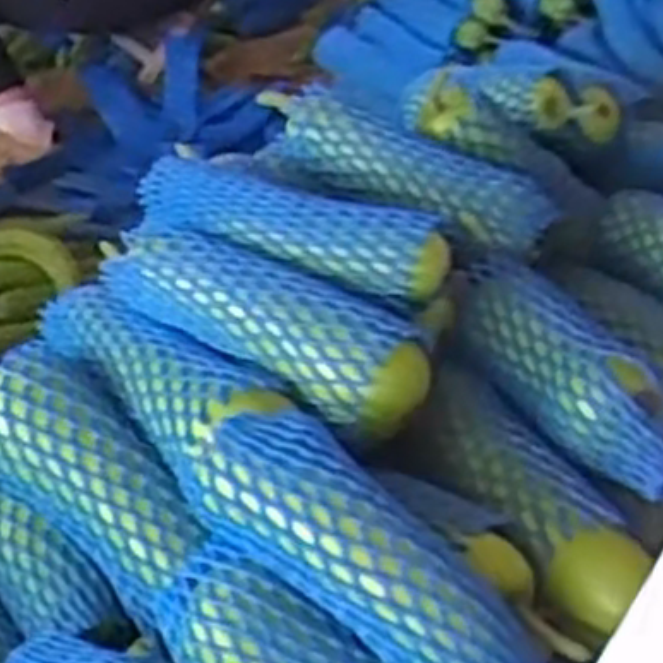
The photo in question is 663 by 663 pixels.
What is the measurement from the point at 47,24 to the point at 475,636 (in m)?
1.68

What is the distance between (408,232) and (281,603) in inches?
9.87

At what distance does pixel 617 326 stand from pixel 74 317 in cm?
37.0

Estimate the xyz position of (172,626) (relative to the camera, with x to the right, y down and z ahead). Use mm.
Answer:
(-89, 164, 693)

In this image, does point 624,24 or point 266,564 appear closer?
point 266,564

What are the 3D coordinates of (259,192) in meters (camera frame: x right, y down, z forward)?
(-0.048, -0.092, 0.849)

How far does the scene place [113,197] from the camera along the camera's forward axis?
1.89 meters

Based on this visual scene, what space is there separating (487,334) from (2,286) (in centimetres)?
83.0

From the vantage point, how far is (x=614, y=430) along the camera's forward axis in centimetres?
74.6

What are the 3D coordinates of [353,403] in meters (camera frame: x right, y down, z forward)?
(0.013, 0.043, 0.750)

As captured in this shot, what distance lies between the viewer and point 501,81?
1.04m

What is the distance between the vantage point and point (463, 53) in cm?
151.4

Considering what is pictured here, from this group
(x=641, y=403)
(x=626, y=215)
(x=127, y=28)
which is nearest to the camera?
(x=641, y=403)

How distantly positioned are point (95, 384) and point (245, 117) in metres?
1.15

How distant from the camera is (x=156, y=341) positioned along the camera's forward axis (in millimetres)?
826

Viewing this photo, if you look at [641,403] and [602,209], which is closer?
[641,403]

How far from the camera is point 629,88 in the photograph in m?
1.25

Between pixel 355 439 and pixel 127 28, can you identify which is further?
pixel 127 28

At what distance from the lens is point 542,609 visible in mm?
709

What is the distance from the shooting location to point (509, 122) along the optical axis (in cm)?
100.4

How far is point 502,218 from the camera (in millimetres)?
882

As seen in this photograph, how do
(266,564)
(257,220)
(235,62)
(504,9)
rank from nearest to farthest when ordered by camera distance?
(266,564)
(257,220)
(504,9)
(235,62)

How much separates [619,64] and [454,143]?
46.7 cm
